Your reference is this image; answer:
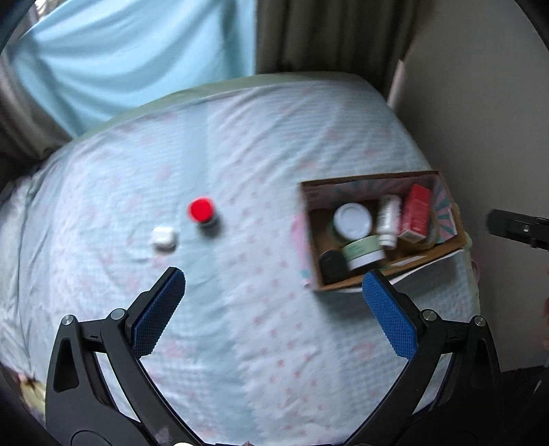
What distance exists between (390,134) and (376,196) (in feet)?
0.82

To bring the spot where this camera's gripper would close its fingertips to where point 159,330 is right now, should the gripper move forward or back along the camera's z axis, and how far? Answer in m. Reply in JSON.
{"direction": "back", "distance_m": 0.056}

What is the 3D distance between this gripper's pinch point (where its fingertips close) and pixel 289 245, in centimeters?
27.2

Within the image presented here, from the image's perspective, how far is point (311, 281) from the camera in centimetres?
34.8

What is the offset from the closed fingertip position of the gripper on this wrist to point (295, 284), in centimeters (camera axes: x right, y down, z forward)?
(3.8, 9.9, 23.9)

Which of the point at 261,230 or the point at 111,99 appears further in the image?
the point at 111,99

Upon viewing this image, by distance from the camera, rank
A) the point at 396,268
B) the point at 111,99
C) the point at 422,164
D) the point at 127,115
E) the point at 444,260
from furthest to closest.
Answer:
the point at 111,99 > the point at 127,115 > the point at 422,164 > the point at 444,260 > the point at 396,268

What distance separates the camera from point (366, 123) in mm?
526

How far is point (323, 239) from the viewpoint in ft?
1.30

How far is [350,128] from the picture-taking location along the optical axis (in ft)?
1.69

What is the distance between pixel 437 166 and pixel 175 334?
93.2cm

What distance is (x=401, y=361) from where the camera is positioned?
278 millimetres

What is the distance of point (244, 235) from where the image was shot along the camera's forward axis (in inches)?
16.16

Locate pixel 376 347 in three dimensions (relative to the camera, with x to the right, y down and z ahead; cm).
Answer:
(19.0, 25.5, 30.1)

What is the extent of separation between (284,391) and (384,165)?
53.6 cm

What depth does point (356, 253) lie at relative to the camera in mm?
331

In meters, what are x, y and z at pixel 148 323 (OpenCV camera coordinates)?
(-0.052, 0.047, 0.067)

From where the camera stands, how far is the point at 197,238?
409 millimetres

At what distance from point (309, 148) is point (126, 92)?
2.965 feet

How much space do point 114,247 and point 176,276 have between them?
444 millimetres

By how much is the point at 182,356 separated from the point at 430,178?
2.036 ft

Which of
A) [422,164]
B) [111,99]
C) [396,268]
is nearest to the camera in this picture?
[396,268]

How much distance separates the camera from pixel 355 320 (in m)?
0.33

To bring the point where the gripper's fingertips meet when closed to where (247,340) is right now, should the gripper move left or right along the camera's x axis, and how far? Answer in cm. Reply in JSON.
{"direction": "left", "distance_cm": 4.9}

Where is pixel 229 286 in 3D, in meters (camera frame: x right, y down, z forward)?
(-0.084, 0.140, 0.370)

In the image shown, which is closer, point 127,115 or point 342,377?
point 342,377

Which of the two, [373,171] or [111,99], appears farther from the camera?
[111,99]
